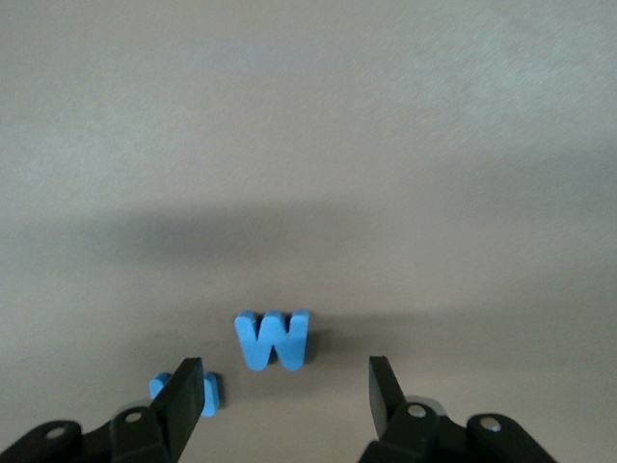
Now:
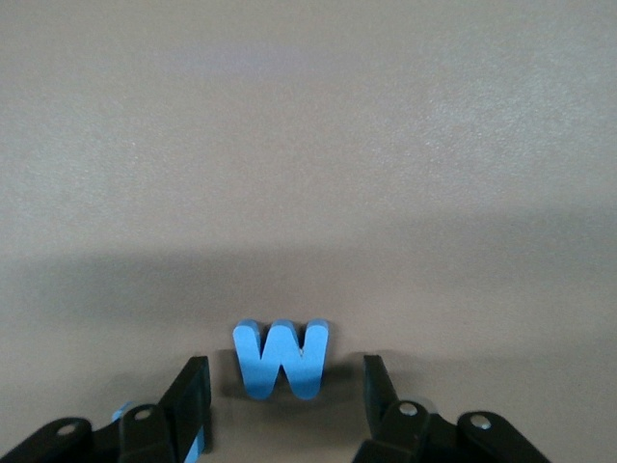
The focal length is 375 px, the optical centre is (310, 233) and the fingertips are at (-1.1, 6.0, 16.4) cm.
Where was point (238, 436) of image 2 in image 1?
[245, 395]
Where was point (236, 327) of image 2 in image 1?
[236, 317]
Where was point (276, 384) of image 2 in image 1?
[269, 361]
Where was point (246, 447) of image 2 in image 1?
[251, 403]
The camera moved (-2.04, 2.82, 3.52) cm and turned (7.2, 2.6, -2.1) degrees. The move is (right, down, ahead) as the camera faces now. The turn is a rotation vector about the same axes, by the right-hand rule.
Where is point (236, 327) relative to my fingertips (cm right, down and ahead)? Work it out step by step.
Match in image 1: (236, 317)
Lens distortion: small
With the camera's turn undone = (236, 317) rotated by (-7.2, -2.6, 2.1) degrees = (211, 366)
Shift in y = 366 - 327 = 39 px
Pixels from centre = 366 - 233 = 133 px
Depth = (focal length * move down - pixels from centre * move ahead) / shift = (375 * 2.82 - 133 * 3.52) / 39 = (1057.5 - 468.16) / 39 = 589.34 / 39 = 15.1 cm
Right of the camera = (x - centre x) * depth / focal length = (236 - 310) * 15.1 / 375 = -3.0 cm
Down from the camera = (y - centre y) * depth / focal length = (327 - 233) * 15.1 / 375 = 3.8 cm
Offset = (right, down, depth) - fingertips = (-3.0, 3.8, 15.1) - (-1.1, 6.0, 16.4) = (-1.9, -2.2, -1.3) cm
Between the fingers? no
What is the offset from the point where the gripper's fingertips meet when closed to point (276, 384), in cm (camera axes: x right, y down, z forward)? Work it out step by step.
Match in image 1: (269, 361)
Lens distortion: small
With the camera's turn undone = (269, 361) rotated by (-7.2, -2.6, 2.1) degrees = (243, 415)
Shift in x = 243 - 276 = -33 px
Pixels from centre = 243 - 310 = -67 px
Depth = (focal length * move right - pixels from centre * move ahead) / shift = (375 * (-2.04) - (-67) * 3.52) / (-33) = (-765 - (-235.84)) / (-33) = -529.16 / (-33) = 16.0 cm
Right of the camera = (x - centre x) * depth / focal length = (276 - 310) * 16.0 / 375 = -1.5 cm
Down from the camera = (y - centre y) * depth / focal length = (384 - 233) * 16.0 / 375 = 6.4 cm
Offset = (right, down, depth) - fingertips = (-1.5, 6.4, 16.0) - (-1.1, 6.0, 16.4) = (-0.4, 0.4, -0.4) cm
Between the fingers? yes
